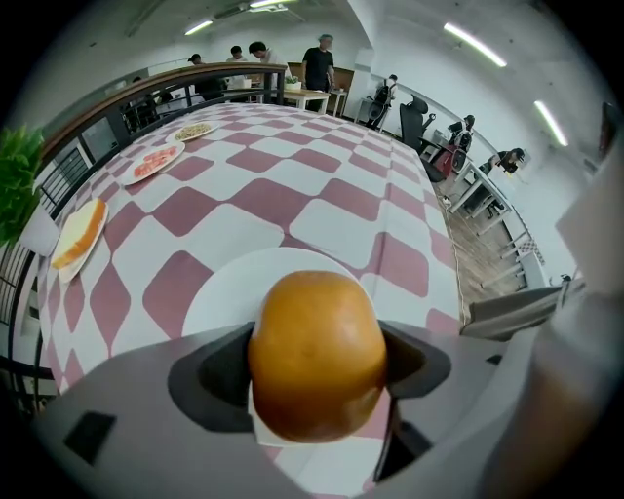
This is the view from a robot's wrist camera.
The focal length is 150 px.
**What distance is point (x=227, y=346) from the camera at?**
That's 7.8 cm.

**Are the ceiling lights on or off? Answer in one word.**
On

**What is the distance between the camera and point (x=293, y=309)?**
That's 7.9 cm.

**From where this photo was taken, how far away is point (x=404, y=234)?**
Estimated at 18.3 cm.

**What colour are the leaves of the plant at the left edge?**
The leaves are green.

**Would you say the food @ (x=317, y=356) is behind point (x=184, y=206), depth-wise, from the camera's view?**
nope

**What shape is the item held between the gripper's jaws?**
It is rounded, like a bun.

